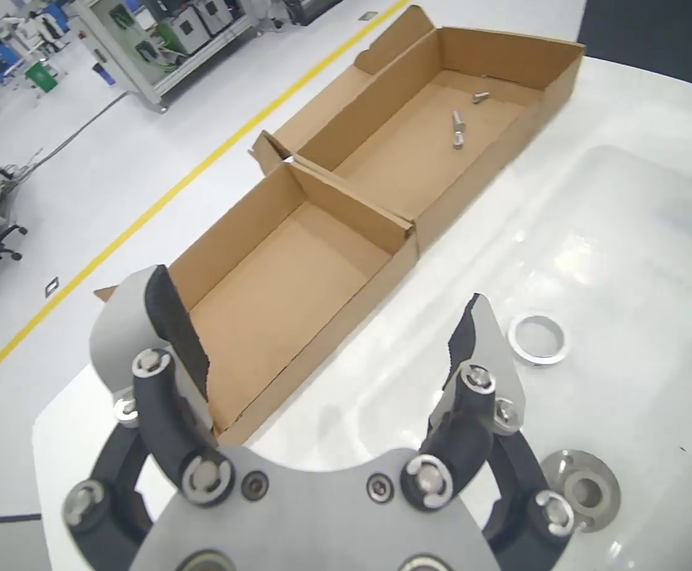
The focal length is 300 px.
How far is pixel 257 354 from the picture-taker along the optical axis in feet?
1.142

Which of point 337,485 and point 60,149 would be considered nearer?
point 337,485

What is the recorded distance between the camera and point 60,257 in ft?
6.166

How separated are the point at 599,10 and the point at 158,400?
4.324 ft

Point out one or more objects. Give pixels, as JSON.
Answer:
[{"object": "ring", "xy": [537, 338]}]

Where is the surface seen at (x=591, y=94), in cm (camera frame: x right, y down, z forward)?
(32.7, -25.3, 38.9)

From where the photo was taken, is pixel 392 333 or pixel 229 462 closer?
pixel 229 462

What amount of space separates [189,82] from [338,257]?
3.196 meters

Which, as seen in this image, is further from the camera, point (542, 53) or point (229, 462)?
point (542, 53)

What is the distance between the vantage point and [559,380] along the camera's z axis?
26.3 cm

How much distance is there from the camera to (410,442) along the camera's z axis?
271mm

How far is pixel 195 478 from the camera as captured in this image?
56 mm

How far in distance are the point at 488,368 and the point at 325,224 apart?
1.134 ft

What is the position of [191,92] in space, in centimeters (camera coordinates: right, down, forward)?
(-137.5, -172.3, 242.2)

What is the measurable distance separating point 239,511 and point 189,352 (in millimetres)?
57

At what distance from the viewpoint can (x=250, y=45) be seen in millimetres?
2555

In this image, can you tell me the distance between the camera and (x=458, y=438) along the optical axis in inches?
2.86

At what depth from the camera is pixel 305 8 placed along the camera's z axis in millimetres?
2422
